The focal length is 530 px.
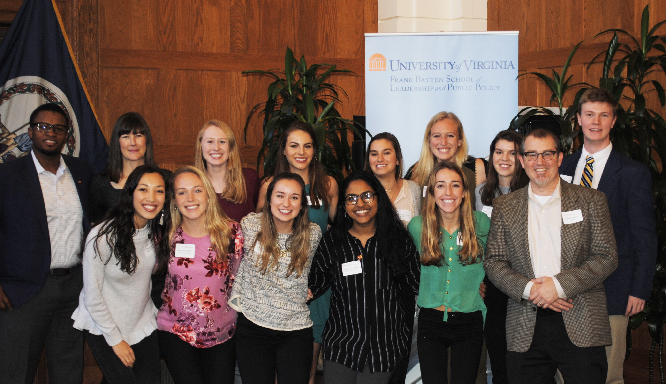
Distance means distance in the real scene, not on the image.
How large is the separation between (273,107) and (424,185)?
1.53 m

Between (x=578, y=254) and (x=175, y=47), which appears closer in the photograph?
(x=578, y=254)

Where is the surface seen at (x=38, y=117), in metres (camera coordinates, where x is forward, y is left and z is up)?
(2.77, 1.55, 0.39)

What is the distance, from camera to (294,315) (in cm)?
258

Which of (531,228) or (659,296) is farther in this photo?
(659,296)

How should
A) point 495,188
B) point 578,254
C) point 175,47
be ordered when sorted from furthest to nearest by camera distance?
point 175,47 → point 495,188 → point 578,254

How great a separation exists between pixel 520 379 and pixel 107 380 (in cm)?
232

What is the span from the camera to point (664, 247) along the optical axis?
3.42 meters

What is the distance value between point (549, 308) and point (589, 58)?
3022 mm

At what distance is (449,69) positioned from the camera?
432 cm

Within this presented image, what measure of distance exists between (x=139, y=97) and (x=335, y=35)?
200 cm

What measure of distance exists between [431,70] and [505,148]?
4.99 feet

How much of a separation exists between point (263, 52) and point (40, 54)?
199cm

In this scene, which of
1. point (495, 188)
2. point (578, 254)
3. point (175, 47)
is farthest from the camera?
point (175, 47)

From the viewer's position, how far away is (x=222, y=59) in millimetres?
4996

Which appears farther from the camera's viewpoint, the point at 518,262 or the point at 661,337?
the point at 661,337

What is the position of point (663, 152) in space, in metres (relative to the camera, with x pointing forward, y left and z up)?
(3.27, -2.05, 0.24)

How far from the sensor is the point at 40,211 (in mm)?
2730

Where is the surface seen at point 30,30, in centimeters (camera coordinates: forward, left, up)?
(377, 216, 116)

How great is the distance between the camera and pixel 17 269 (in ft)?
8.71

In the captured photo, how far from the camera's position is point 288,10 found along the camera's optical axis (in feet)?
17.0

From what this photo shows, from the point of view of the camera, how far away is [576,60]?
4.68m

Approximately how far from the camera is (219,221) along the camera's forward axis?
2693mm
